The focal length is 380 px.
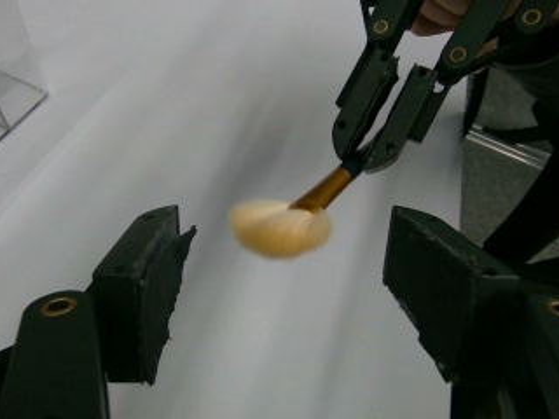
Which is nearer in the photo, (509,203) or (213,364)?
(213,364)

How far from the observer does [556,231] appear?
478 mm

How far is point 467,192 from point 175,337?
4.324 ft

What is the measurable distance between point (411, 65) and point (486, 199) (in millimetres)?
1105

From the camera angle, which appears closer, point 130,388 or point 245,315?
point 130,388

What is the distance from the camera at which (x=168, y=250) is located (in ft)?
0.276

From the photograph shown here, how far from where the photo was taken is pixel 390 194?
0.949 ft

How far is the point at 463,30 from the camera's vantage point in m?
0.128

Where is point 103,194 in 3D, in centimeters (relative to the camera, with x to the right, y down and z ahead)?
(-11.1, -0.9, 23.2)

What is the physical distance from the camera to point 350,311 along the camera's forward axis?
23.4 cm

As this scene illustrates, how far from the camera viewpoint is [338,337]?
0.223m

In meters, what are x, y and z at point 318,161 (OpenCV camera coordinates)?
(0.029, -0.036, 0.289)

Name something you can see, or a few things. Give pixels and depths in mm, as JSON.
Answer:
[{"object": "bristles", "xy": [282, 227], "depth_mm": 96}]

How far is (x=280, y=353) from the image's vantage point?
0.210m

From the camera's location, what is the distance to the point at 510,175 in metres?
1.418

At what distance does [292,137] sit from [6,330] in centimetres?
22.0

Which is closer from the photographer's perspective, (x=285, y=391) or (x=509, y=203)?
(x=285, y=391)

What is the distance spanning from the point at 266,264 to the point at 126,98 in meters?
0.162
